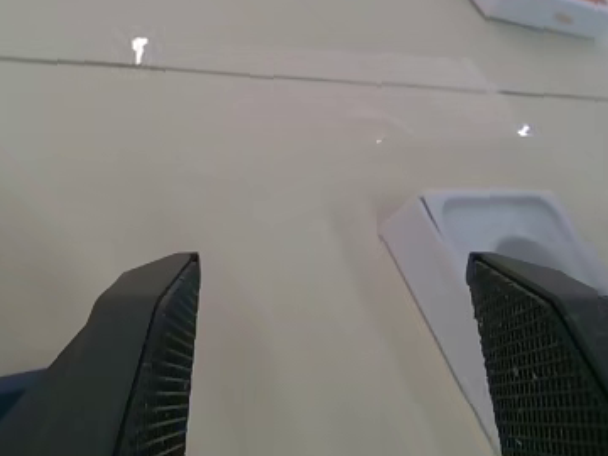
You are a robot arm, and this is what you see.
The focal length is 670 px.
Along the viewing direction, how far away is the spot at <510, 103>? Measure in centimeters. 39.6
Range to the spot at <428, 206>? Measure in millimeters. 237
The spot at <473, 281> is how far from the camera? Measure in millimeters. 105
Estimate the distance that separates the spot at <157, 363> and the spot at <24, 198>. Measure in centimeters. 11.6
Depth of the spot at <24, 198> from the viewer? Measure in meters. 0.172
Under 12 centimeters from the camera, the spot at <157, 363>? Yes.
